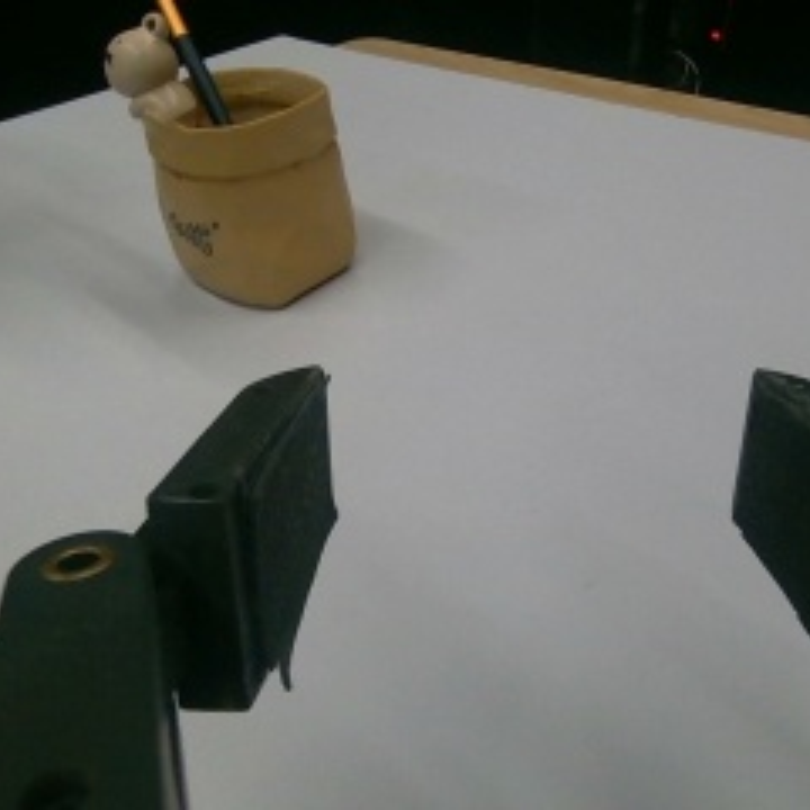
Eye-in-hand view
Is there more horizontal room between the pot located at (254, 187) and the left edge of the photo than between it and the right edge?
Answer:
no
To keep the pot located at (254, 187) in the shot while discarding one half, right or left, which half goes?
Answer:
right
